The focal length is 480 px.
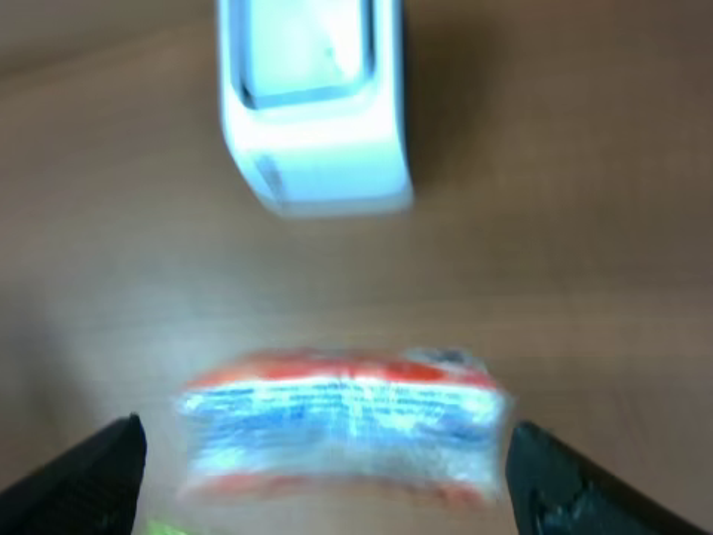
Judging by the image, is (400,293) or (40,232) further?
(40,232)

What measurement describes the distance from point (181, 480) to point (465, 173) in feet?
0.766

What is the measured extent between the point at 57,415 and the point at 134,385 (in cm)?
5.9

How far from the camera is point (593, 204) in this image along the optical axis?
0.828 feet

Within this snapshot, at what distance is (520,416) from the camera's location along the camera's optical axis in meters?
0.230

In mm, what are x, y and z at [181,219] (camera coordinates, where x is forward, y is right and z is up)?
(316, -117, 32)

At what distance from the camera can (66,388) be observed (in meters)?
0.298

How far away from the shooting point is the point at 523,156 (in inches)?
10.63

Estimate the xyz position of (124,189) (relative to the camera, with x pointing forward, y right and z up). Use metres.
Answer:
(0.338, -0.169, 0.057)

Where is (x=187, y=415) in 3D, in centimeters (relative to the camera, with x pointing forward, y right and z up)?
(27.2, -9.7, -8.5)

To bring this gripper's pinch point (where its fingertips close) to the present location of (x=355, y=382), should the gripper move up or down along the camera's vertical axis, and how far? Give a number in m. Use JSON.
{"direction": "down", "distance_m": 0.026}

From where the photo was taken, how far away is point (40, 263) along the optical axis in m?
0.337

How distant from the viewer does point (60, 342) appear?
31.1cm

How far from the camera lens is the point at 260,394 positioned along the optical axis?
265mm

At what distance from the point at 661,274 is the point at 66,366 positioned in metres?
0.347

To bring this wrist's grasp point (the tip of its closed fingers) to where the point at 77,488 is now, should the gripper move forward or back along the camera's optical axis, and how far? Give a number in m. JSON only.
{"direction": "back", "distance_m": 0.027}

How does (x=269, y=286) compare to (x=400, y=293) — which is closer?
(x=400, y=293)

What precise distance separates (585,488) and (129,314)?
0.295 metres

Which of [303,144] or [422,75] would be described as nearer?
[303,144]

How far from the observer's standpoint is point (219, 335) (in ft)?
0.928

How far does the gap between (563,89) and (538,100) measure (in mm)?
14

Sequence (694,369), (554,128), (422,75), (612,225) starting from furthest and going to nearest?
(422,75), (554,128), (612,225), (694,369)

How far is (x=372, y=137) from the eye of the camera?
0.748 ft

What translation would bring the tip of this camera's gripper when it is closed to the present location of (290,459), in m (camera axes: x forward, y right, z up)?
(0.155, -0.028, -0.066)

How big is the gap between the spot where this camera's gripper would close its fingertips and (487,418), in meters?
0.159

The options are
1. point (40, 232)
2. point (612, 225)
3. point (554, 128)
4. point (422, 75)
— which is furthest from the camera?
point (40, 232)

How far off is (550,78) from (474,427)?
0.198 metres
